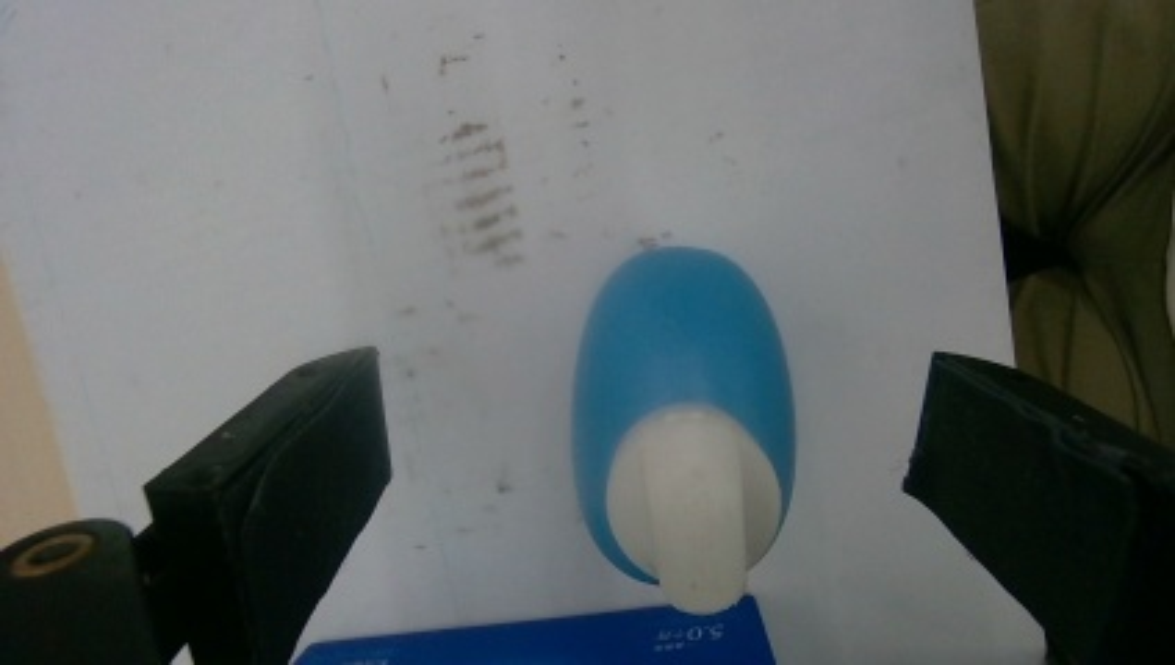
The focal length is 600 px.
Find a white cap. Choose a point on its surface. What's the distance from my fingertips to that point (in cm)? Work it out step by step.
Where the fingertips would meet: pixel (643, 367), depth ≈ 11.2 cm
White cap: pixel (696, 494), depth ≈ 10.3 cm
Forward = object depth − fingertip depth = 10.3 − 11.2 = -0.9 cm
Right of the fingertips ≈ 0.9 cm
Down from the fingertips ≈ 2.1 cm
Distance = √(forward² + right² + down²) = √((-0.9)² + 0.9² + 2.1²) = 2.5 cm
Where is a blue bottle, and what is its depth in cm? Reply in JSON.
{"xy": [683, 436], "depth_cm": 11.1}
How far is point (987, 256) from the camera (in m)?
0.279
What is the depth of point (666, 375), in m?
0.133
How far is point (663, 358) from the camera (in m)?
0.137
